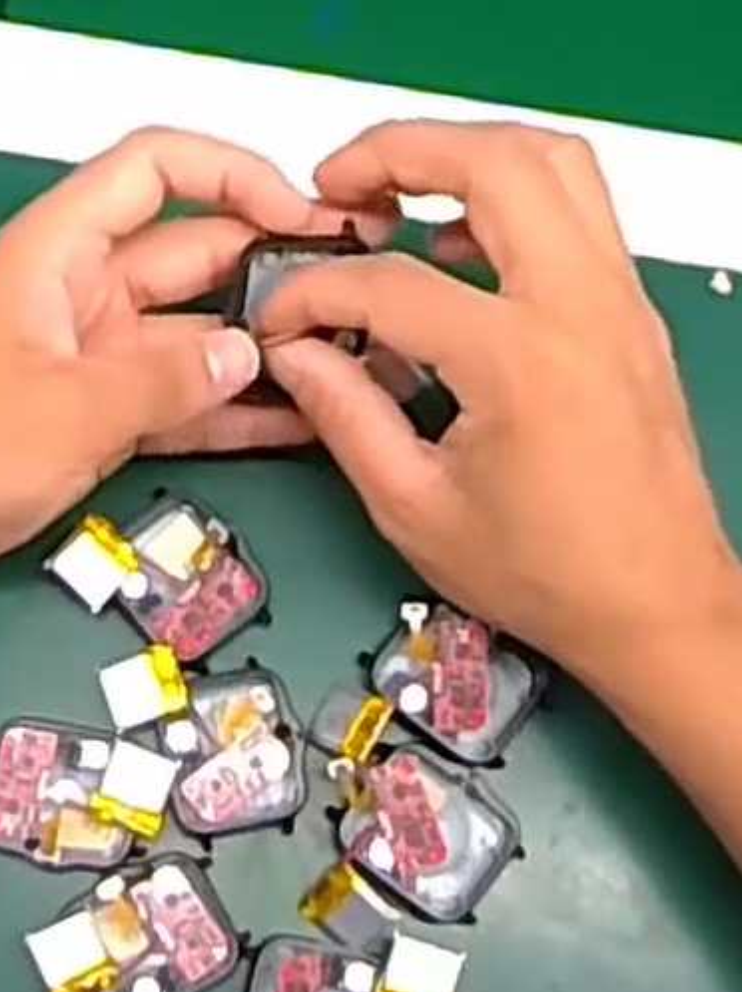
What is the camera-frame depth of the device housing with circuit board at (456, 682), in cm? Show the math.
Edge pixels: (386, 637), (521, 728)
Actual size parallel to the image plane ≈ 4.5 cm
Size in pixels = √((521 − 386)² + (728 − 637)²) = 163 px
Focal length ≈ 1450 px
Depth = focal length × actual size ÷ size in pixels = 1450 × 4.5 ÷ 163 = 40.0 cm
